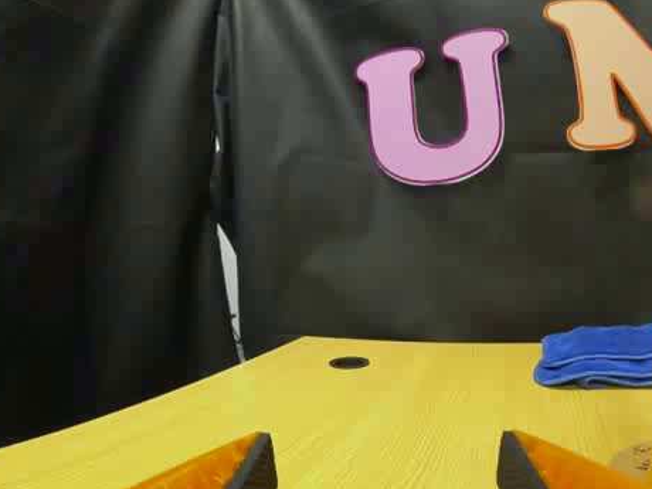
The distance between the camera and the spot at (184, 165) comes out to 891mm.
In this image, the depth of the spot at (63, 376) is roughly 664mm.
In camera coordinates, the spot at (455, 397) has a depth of 449mm.
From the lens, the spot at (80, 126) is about 713mm away.
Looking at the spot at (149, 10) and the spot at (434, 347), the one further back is the spot at (149, 10).
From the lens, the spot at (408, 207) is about 842mm away.
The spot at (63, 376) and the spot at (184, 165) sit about 518mm from each other.
